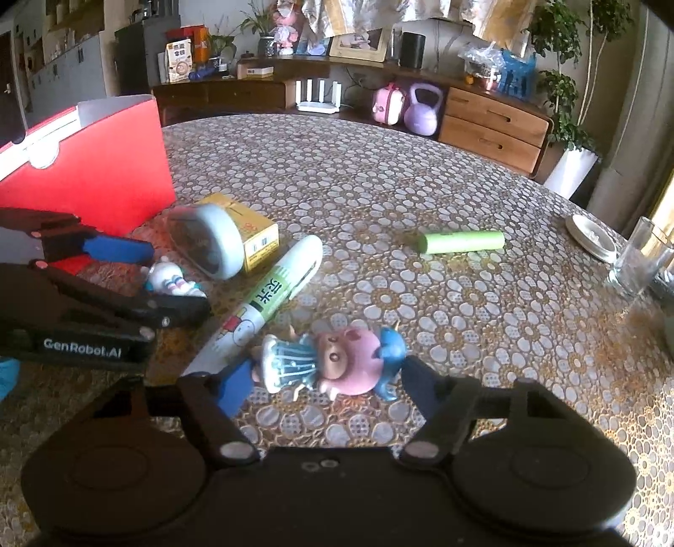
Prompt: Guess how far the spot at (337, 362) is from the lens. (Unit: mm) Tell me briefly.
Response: Looks like 125 mm.

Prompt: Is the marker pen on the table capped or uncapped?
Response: Capped.

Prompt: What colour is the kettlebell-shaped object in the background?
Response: The kettlebell-shaped object is purple.

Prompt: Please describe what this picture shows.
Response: A robotic gripper is positioned over a small doll-like figurine on a table with a floral-patterned covering, with various small items nearby and a wooden cabinet with plants in the background.

